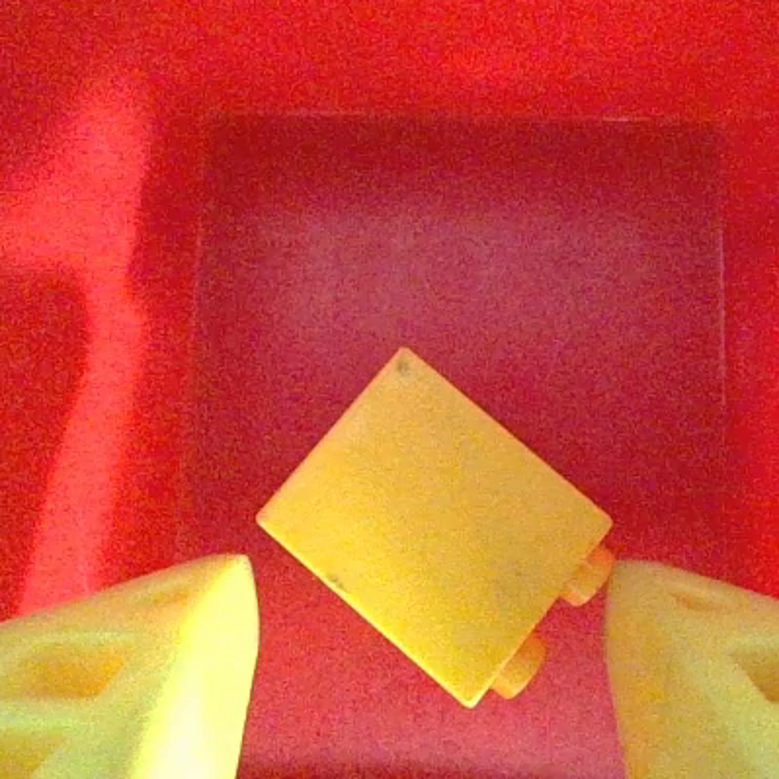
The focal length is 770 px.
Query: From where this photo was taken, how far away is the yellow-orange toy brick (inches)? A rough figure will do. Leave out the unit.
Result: 4
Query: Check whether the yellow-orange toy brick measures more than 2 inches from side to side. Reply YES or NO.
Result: NO.
